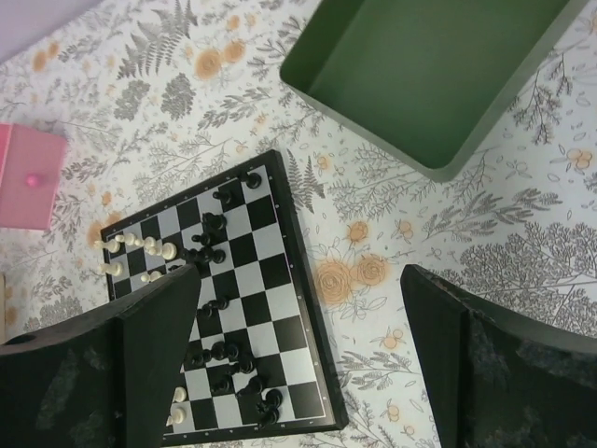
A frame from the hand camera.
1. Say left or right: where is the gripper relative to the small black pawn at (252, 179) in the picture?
right
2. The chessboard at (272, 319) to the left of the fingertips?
yes
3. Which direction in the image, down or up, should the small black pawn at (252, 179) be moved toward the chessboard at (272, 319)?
down
